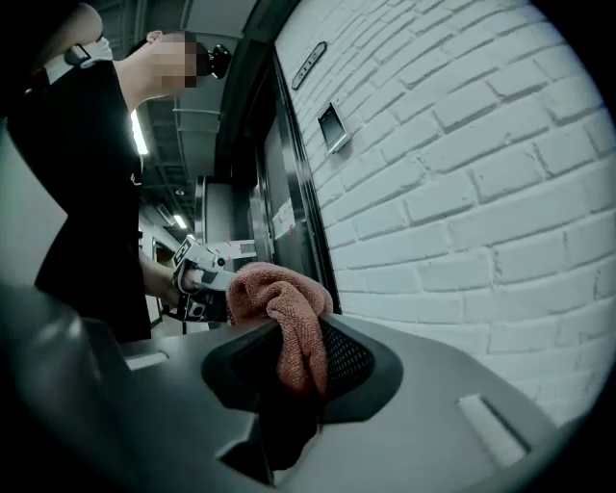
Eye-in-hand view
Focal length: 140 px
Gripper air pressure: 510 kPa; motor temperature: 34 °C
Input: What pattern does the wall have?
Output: A brick pattern
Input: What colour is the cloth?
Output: Reddish-pink
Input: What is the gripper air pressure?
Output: 510 kPa
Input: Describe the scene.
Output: A fisheye view shows a cloth at the front of a grey device, beside a wall and a dark door. On the left, a person in dark clothing with a blurred-out face stands holding a grey and black device. Ceiling lights are visible in the background.
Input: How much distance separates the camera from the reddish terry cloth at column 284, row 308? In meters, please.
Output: about 0.090 m
